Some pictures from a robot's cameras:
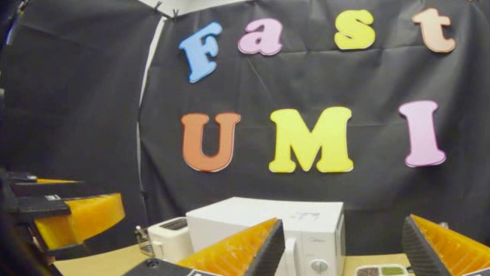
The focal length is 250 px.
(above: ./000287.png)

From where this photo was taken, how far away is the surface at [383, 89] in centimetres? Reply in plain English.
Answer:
It's roughly 84.6 cm from the lens.
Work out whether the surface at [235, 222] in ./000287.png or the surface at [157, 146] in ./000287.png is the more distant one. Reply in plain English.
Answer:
Farther: the surface at [157, 146] in ./000287.png
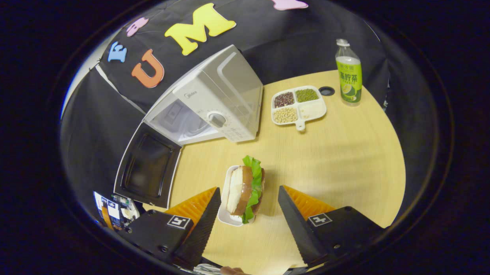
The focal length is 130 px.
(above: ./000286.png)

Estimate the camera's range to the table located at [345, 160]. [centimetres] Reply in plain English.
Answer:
Estimated at 18.9 cm.
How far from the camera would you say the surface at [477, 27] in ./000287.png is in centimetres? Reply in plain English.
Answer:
The camera is 62.0 cm from the surface at [477, 27] in ./000287.png.
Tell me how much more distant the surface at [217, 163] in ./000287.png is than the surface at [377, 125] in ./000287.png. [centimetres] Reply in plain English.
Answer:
My estimate is 25.3 cm.
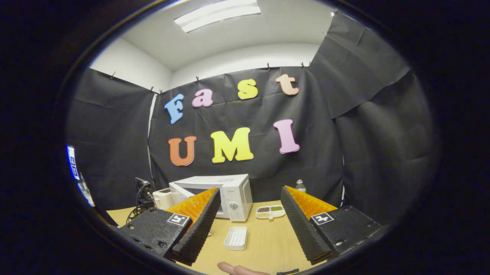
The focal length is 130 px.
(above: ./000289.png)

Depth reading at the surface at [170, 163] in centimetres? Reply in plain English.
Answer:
Roughly 98.4 cm.
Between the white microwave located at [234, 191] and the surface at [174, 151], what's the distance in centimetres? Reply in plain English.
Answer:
I'd say 81.3 cm.
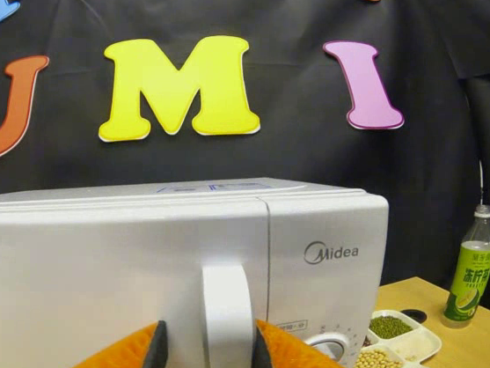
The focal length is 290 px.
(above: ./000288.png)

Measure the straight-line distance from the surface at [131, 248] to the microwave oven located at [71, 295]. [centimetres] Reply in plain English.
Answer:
Close to 4.7 cm.
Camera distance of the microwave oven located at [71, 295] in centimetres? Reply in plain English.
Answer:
About 11.1 cm.
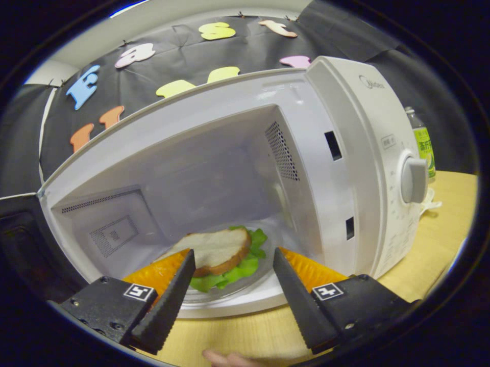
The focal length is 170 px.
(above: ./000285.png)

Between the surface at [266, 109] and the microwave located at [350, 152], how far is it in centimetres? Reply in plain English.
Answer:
Just about 7.4 cm.
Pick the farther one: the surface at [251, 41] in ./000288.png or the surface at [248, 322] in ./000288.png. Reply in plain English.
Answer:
The surface at [251, 41] in ./000288.png is more distant.
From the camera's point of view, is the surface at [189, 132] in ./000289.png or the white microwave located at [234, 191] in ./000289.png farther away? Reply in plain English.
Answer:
The farther one is the surface at [189, 132] in ./000289.png.
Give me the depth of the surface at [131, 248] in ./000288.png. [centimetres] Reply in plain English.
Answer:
Roughly 11.7 cm from the viewpoint.
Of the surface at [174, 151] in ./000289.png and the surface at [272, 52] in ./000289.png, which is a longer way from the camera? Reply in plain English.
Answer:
Looks like the surface at [272, 52] in ./000289.png.
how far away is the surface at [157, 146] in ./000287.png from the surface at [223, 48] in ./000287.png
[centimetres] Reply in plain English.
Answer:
That's roughly 65.2 cm.
